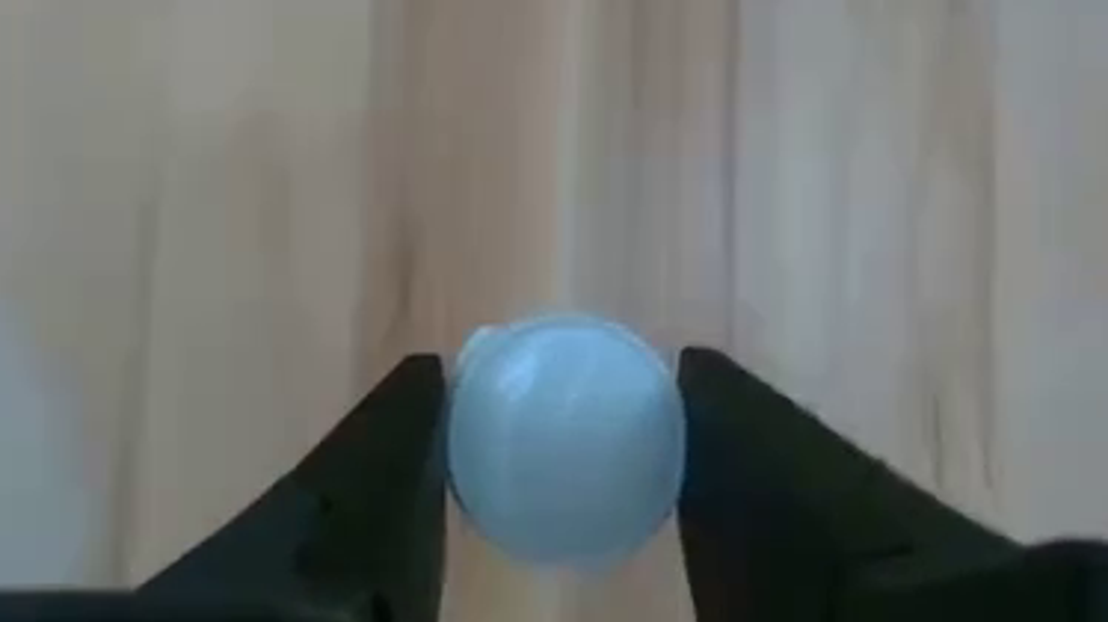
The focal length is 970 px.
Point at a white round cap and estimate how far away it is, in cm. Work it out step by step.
Pixel: (564, 407)
Opposite edges: (565, 315), (565, 564)
Apparent span = 564 - 315 = 249 px
Real span: about 2.4 cm
Depth = focal length * real span / apparent span = 970 * 2.4 / 249 = 9.3 cm
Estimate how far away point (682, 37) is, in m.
0.204
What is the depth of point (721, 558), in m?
0.071
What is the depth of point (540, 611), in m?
0.195
